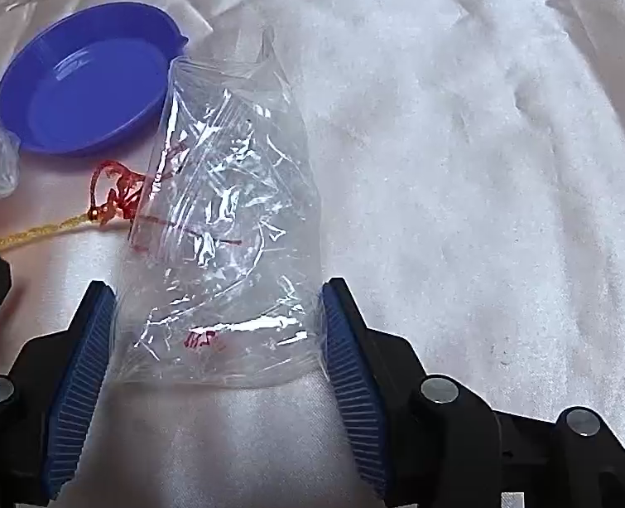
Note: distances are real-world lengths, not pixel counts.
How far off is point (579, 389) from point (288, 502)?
0.079 meters

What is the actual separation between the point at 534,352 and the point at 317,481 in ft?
0.207

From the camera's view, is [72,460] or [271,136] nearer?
[72,460]

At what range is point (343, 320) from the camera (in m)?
0.110

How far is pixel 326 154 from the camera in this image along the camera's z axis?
155 millimetres

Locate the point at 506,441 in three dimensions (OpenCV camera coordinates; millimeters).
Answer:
(33, 32, 78)

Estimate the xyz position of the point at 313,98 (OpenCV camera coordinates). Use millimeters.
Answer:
(1, -51, 165)

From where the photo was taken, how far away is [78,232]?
0.488ft

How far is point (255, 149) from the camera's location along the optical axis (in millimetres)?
144

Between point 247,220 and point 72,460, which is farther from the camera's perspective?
point 247,220

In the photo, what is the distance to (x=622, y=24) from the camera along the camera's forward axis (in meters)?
0.170

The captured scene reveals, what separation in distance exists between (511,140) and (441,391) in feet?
0.321

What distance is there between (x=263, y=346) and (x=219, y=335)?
1.2cm

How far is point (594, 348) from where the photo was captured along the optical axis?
0.404 ft

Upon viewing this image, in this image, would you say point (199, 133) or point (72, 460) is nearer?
point (72, 460)

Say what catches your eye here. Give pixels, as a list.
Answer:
- clear plastic bag [230,238]

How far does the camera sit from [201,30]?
0.184 metres

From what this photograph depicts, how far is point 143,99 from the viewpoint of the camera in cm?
16.8
